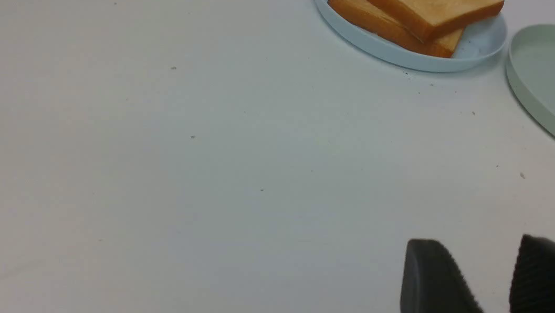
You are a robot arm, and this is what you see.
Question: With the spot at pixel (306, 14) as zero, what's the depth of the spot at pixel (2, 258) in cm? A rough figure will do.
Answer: -19

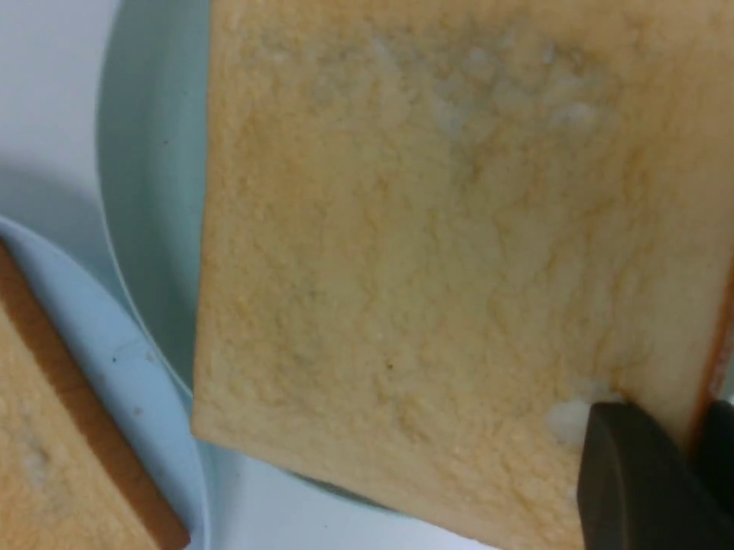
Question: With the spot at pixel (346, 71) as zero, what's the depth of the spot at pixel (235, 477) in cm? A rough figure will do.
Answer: 9

